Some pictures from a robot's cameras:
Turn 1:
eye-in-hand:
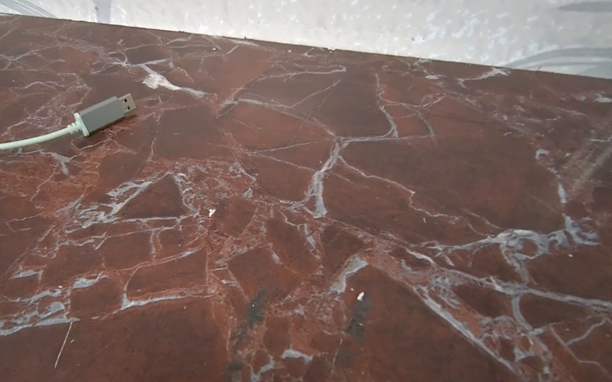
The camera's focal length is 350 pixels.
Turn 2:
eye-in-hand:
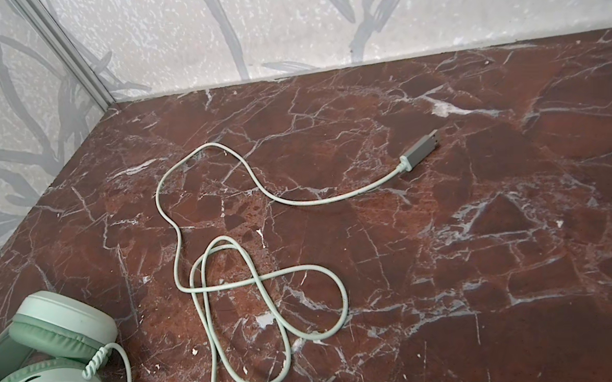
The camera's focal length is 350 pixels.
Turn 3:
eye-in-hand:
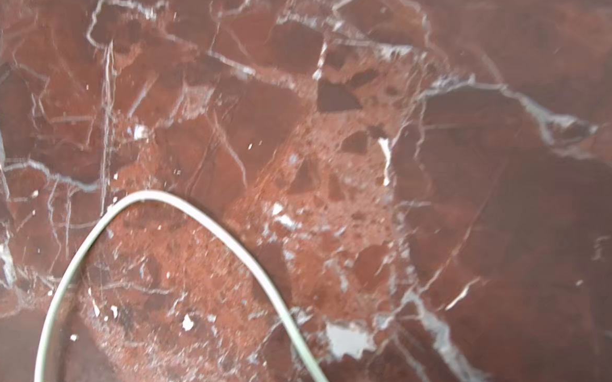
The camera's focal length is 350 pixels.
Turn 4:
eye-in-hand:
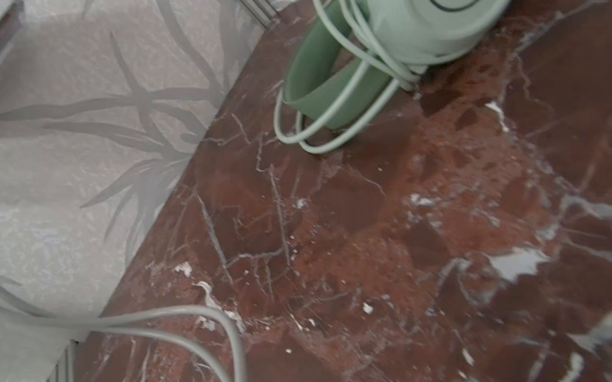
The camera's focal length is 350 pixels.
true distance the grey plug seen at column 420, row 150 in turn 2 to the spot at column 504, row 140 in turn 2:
7.4 centimetres.
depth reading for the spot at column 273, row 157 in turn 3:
20.8 centimetres.
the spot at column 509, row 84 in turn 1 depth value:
38.0 centimetres.
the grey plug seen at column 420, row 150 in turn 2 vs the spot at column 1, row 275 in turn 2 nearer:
The grey plug seen at column 420, row 150 in turn 2.
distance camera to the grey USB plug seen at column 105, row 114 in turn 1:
26.1 centimetres.
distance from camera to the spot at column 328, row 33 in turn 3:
24.6 centimetres.
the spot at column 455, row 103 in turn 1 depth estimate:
34.7 centimetres.
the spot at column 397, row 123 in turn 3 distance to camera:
21.3 centimetres.
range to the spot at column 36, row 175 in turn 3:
21.1 centimetres.
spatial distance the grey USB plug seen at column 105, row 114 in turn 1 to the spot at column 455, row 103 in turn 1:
30.1 centimetres.
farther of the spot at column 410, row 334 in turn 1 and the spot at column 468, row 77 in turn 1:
The spot at column 468, row 77 in turn 1.
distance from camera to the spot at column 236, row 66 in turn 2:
64.2 centimetres.
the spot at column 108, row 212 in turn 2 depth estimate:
50.5 centimetres.
